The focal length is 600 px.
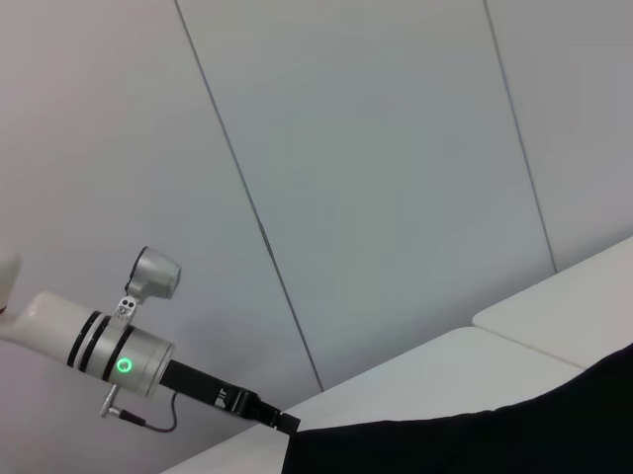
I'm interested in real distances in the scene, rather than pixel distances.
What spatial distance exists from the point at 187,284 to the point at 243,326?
94 millimetres

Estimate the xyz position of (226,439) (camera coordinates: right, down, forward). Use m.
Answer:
(-0.125, 0.263, 0.790)

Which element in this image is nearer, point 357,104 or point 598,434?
point 598,434

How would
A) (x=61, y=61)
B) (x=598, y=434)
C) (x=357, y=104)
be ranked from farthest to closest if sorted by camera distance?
(x=357, y=104) → (x=61, y=61) → (x=598, y=434)

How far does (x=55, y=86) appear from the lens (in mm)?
686

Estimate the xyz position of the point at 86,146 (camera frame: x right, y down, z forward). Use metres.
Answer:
(-0.276, -0.109, 0.706)

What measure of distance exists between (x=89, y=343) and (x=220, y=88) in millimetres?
363

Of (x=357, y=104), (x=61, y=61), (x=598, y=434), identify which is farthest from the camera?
(x=357, y=104)

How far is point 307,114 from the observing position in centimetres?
76.6

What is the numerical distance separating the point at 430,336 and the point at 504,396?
0.824ft

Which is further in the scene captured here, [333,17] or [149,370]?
[333,17]

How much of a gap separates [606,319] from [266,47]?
514mm

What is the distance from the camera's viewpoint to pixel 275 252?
2.589 ft

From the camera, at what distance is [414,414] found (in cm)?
64.2

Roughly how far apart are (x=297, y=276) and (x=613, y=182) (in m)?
0.49

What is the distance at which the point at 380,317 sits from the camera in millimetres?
843

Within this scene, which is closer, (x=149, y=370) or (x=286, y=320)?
(x=149, y=370)

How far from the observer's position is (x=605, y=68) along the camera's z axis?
2.814 ft

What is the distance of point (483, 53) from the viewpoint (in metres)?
0.81

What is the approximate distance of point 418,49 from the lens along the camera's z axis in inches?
30.95

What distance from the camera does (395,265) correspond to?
835 mm

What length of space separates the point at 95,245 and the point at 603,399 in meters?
0.57

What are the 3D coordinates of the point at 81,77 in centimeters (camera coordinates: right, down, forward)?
(-27.5, -18.5, 69.1)
